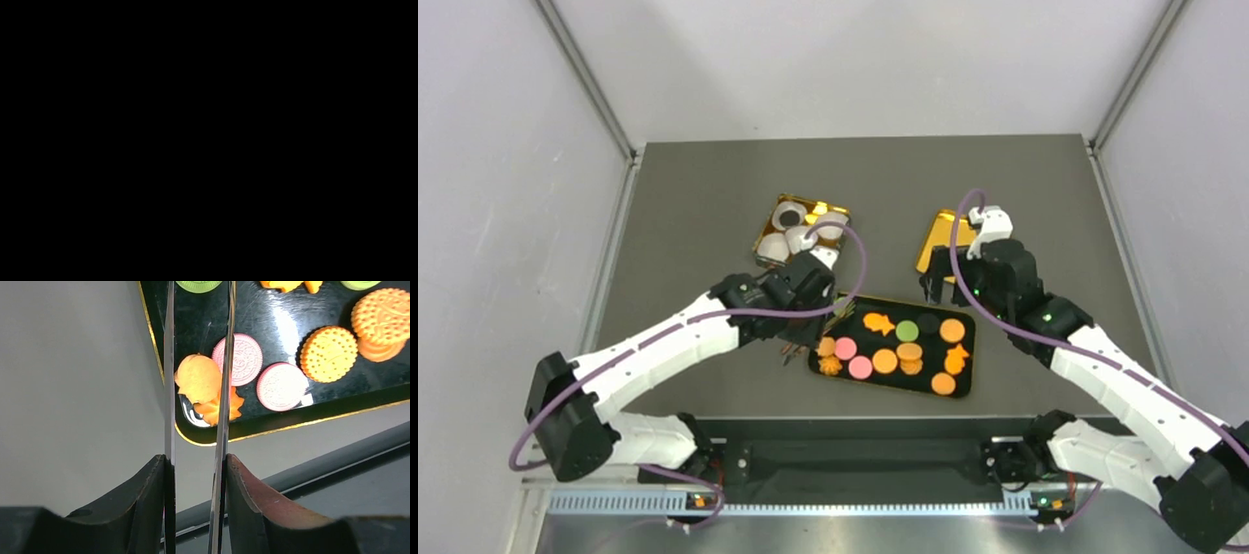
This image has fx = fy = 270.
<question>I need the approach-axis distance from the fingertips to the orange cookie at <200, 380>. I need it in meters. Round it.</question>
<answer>Approximately 0.10 m</answer>
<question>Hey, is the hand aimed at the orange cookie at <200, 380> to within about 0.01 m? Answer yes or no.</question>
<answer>No</answer>
